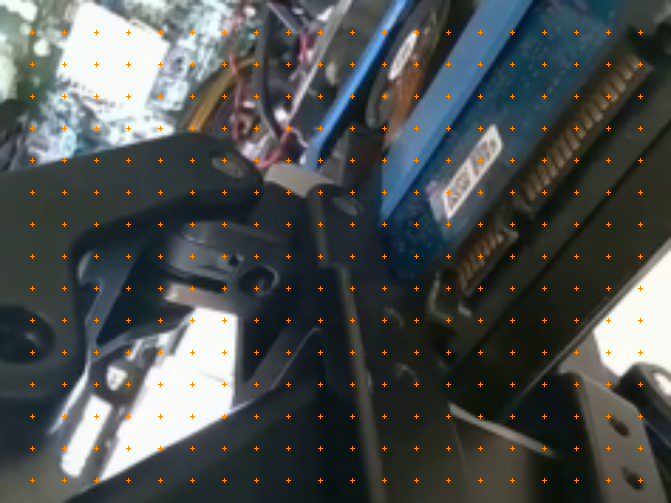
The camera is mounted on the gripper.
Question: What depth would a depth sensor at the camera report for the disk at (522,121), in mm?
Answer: about 105 mm

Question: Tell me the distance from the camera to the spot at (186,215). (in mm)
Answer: about 100 mm

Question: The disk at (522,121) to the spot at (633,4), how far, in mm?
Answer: about 23 mm

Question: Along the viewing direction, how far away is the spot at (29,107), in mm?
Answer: about 381 mm

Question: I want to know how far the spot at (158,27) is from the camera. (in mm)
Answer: about 351 mm

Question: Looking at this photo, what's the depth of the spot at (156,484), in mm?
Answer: about 67 mm

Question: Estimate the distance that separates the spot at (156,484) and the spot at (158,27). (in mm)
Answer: about 321 mm

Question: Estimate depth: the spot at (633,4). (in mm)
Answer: about 89 mm

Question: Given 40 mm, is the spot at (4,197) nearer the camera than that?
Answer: no

